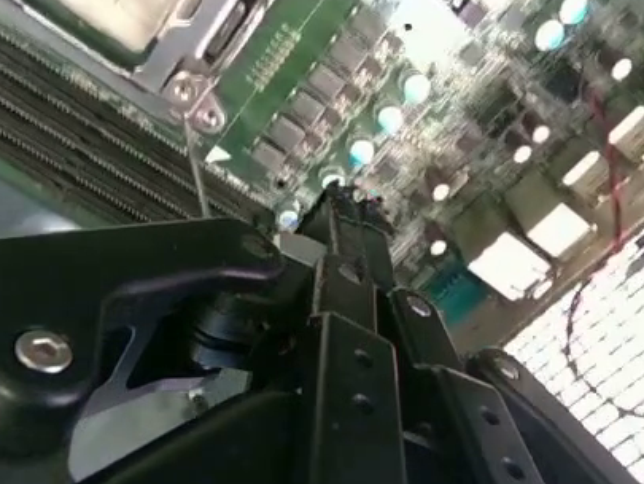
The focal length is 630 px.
Query: how far away is point (110, 281) from the camera in this shot
(in cm) Just the number.
Result: 8.5
Query: What is the distance between the camera and point (282, 204) in cm? Just the number.
Result: 22.2
Query: Which sits in front relative to the camera, point (131, 268) or point (557, 124)?
Result: point (131, 268)
